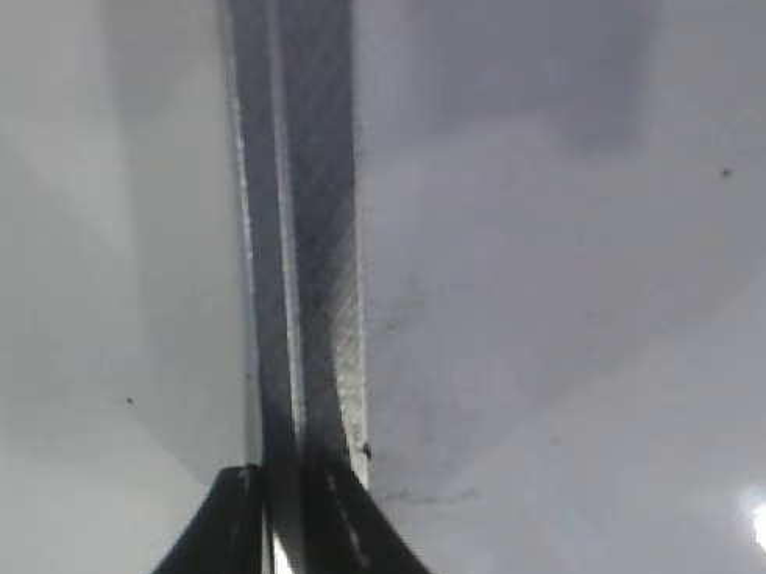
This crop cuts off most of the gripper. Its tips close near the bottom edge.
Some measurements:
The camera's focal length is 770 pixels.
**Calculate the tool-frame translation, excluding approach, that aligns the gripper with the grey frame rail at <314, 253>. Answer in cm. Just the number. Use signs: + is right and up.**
0.3, 4.6

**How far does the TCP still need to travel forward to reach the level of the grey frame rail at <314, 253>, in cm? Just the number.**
0.7

